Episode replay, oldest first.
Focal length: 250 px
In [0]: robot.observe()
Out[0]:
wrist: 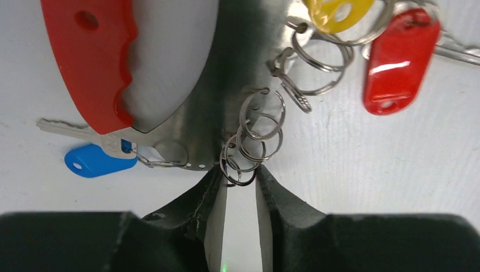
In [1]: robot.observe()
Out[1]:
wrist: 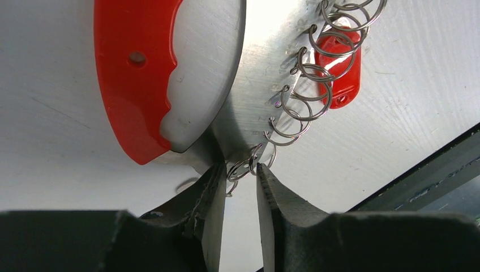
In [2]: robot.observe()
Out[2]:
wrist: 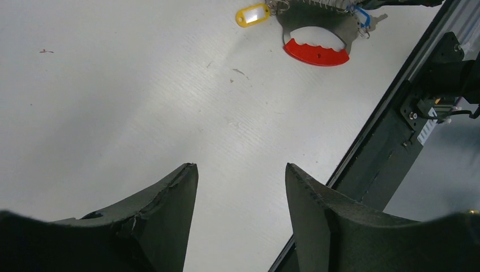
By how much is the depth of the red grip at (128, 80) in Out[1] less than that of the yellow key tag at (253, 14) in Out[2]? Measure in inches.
9.3
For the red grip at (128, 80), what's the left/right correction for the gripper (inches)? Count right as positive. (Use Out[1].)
-1.7
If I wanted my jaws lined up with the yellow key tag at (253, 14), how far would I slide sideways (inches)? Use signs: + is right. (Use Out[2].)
0.5
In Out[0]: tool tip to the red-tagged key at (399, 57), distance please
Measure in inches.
3.8
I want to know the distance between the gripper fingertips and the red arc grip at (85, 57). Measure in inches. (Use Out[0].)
3.8
